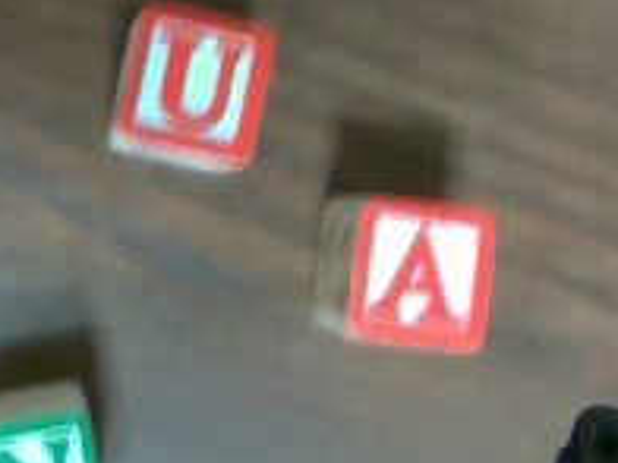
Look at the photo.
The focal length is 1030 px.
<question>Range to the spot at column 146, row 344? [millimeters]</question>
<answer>252 mm</answer>
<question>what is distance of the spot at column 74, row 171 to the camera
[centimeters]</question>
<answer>24.6 cm</answer>
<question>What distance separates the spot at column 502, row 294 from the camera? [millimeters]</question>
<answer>275 mm</answer>
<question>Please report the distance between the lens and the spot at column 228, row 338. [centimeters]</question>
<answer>25.7 cm</answer>
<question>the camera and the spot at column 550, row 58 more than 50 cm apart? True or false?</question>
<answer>false</answer>
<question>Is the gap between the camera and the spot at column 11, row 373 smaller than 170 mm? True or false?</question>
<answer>false</answer>
